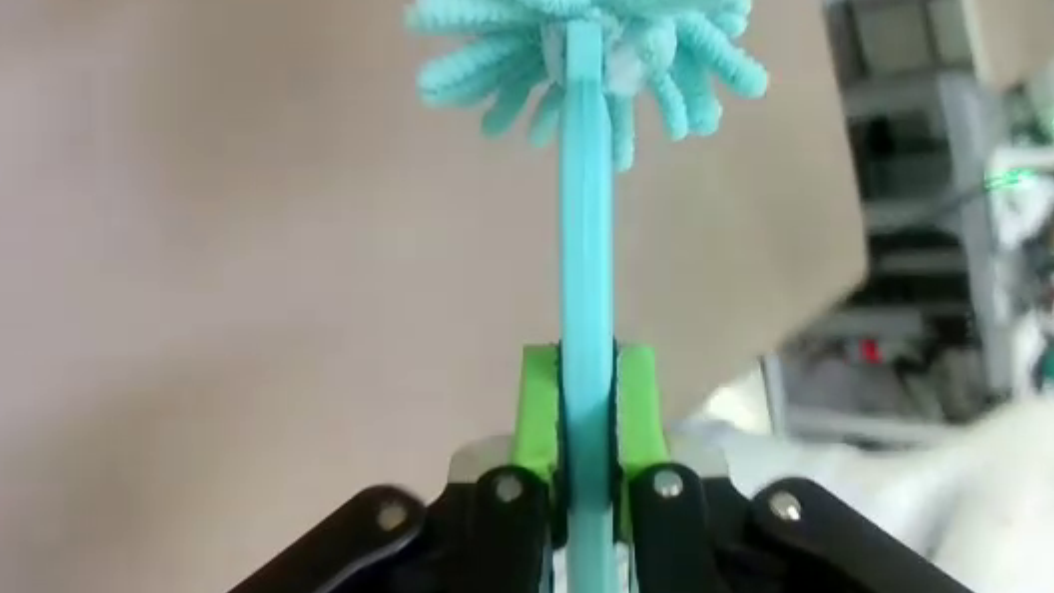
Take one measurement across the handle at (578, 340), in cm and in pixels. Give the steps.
Physical size ~ 1.0 cm
Opposite edges: (559, 341), (613, 339)
Size in pixels = sqrt((613 - 559)**2 + (341 - 339)**2) = 54 px
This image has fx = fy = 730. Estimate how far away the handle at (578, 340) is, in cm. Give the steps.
Depth = focal length * physical size / size in pixels = 730 * 1.0 / 54 = 13.5 cm
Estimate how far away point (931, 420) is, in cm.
254.0
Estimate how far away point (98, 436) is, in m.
0.279
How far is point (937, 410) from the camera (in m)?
2.548
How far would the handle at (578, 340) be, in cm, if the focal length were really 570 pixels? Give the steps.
Depth = focal length * physical size / size in pixels = 570 * 1.0 / 54 = 10.6 cm
